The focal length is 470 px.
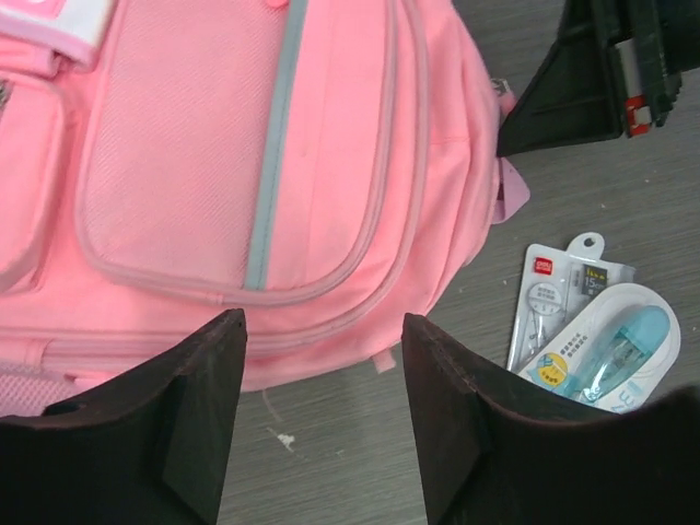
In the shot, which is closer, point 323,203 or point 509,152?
point 323,203

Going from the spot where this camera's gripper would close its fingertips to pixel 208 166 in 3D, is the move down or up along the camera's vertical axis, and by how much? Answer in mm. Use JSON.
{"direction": "up", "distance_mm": 66}

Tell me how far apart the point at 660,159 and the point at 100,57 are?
1.359 ft

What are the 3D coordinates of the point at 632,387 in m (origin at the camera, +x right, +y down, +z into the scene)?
(0.197, 0.088, 0.336)

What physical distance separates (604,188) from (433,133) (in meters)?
0.185

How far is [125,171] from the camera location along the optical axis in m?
0.226

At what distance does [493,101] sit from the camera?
30.1 centimetres

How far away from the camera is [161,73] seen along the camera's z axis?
23.9 cm

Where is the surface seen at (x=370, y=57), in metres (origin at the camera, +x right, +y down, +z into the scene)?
(0.010, -0.108, 0.249)

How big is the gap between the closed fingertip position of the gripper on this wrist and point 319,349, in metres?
0.110

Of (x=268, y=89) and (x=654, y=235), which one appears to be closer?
(x=268, y=89)

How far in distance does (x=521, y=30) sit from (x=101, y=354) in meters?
0.412

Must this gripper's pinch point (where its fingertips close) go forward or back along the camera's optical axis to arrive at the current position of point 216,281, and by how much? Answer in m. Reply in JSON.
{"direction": "forward", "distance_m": 0.074}

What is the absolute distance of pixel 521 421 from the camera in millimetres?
60

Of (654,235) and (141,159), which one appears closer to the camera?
(141,159)

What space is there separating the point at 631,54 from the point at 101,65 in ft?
0.909

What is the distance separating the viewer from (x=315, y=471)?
32.3 centimetres

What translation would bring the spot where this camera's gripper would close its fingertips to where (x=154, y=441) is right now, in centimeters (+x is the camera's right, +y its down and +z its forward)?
(-2.1, 0.9, -7.8)

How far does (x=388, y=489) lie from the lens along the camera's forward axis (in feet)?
1.060

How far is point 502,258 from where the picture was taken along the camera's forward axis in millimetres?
364

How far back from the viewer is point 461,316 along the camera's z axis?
353 millimetres

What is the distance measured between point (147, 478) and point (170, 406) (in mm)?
13

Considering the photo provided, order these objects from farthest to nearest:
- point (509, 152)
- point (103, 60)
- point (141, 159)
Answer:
1. point (509, 152)
2. point (103, 60)
3. point (141, 159)

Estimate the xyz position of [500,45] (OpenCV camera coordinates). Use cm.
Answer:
(12.9, -18.6, 40.9)

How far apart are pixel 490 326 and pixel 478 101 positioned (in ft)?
0.525

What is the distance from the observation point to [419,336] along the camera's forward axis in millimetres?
123

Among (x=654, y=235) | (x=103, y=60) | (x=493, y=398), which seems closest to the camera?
(x=493, y=398)
